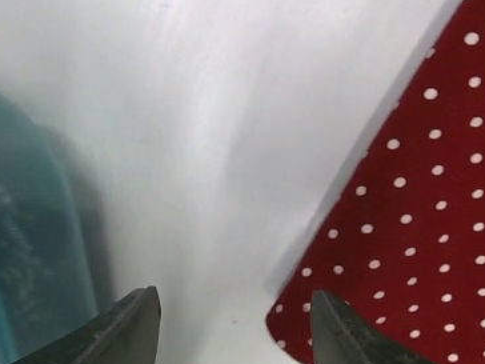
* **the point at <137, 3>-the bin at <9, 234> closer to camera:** The bin at <9, 234>.
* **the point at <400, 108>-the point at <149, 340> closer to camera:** The point at <149, 340>.
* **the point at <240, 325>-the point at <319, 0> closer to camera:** The point at <319, 0>.
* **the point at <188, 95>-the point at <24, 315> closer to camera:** The point at <24, 315>.
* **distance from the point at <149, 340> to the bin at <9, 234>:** 4.8 centimeters.
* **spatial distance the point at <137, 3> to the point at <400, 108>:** 9.2 centimeters.
